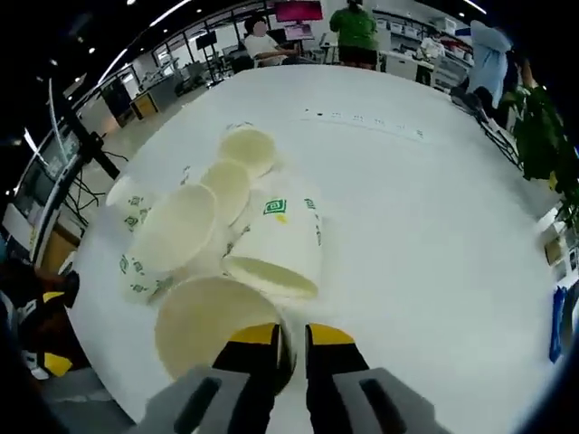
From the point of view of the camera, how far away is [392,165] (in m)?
0.235

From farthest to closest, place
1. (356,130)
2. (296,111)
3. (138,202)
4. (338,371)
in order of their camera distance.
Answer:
(296,111) > (356,130) > (138,202) > (338,371)

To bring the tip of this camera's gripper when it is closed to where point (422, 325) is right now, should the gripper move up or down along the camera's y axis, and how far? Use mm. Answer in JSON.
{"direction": "down", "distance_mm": 34}

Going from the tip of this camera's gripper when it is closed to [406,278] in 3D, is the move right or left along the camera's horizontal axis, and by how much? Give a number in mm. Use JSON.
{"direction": "right", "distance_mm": 103}

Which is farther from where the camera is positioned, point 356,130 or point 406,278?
point 356,130

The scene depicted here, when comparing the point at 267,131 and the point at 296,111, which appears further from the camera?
the point at 296,111

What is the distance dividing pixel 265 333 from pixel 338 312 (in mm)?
85

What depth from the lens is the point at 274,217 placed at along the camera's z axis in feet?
0.440

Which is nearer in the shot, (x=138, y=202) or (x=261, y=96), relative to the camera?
(x=138, y=202)

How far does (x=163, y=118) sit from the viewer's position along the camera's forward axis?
232.9 cm

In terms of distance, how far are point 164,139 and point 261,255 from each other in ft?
1.635

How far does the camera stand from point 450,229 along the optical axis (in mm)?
176

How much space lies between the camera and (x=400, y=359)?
0.122 m

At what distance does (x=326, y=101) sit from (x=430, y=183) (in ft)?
0.986

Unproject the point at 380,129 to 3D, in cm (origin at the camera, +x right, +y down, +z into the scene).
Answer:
(16.6, -18.9, 28.5)

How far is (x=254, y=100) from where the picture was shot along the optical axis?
1.339ft

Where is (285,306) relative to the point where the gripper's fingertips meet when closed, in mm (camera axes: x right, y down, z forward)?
(-16, 12, 34)

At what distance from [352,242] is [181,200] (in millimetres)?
162

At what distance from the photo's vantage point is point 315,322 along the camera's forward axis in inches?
6.00

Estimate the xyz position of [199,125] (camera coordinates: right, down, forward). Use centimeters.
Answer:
(-22.8, -26.8, 38.2)

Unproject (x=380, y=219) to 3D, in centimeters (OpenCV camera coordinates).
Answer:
(10.0, -1.4, 19.5)

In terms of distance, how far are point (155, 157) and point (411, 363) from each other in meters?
0.571

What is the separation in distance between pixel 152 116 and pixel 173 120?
13.232ft

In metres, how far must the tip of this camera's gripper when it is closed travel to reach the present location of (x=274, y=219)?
0.068

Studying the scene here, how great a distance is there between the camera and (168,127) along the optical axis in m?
0.430

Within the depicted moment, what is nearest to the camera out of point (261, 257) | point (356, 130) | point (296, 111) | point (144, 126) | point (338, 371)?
point (338, 371)

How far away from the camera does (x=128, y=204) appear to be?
164 millimetres
